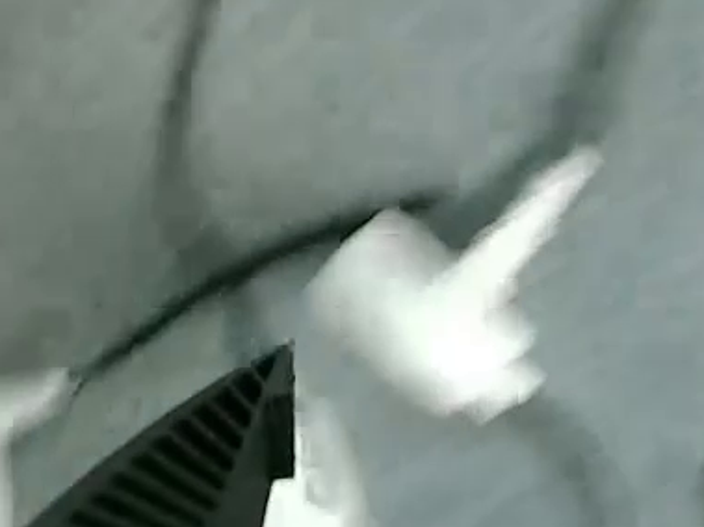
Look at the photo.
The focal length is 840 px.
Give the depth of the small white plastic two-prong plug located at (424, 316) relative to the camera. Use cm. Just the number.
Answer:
19.5
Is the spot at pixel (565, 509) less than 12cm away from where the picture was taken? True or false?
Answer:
False.
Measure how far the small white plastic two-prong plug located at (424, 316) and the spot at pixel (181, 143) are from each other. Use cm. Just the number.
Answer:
9.6
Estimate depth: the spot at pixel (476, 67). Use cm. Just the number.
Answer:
21.5
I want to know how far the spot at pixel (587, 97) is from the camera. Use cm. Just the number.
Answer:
20.7
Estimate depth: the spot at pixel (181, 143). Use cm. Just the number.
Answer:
24.5
